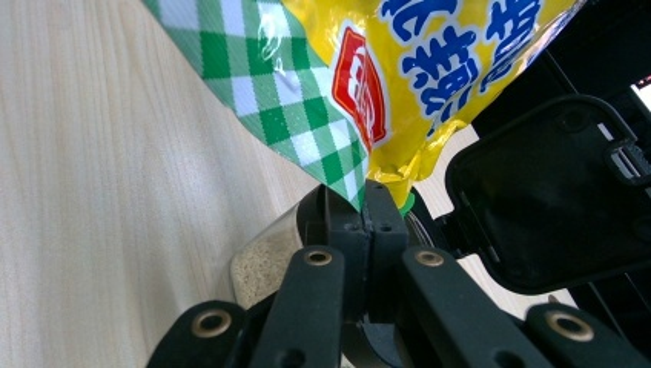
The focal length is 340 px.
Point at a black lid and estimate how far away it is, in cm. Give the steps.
Position in the image: (548, 181)
Endpoints: (525, 115), (570, 284)
Size in pixels = sqrt((570 - 525)^2 + (284 - 115)^2) = 175 px
True size ≈ 7.5 cm
Depth = focal length * true size / size in pixels = 340 * 7.5 / 175 = 14.6 cm
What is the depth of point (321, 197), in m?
0.11
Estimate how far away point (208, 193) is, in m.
0.19
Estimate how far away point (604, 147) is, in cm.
13.2
